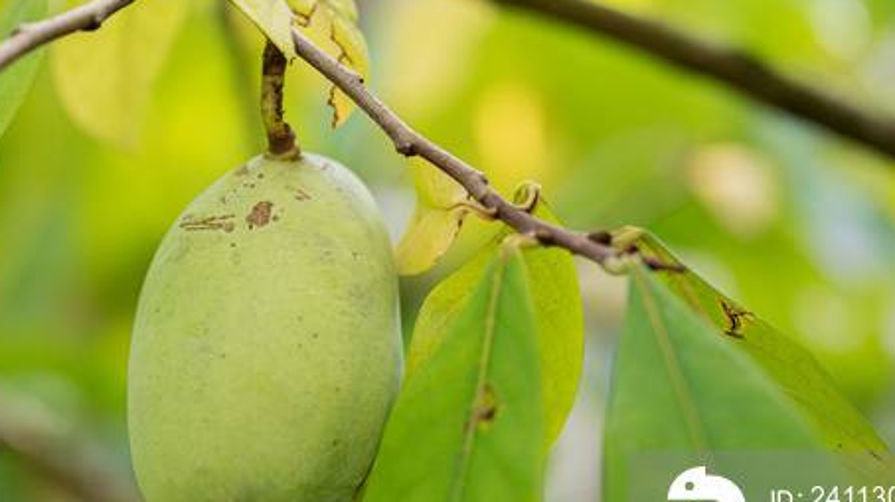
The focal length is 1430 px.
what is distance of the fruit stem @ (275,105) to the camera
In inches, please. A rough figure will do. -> Its depth is about 14 inches.
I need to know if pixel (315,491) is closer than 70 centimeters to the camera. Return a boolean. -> true
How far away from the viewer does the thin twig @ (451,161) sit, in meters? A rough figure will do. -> 0.32 meters or so.
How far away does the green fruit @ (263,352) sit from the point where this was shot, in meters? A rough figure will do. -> Roughly 0.33 meters.
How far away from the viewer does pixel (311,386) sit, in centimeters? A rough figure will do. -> It's roughly 33 centimeters from the lens.
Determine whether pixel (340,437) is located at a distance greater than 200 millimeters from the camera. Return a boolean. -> true
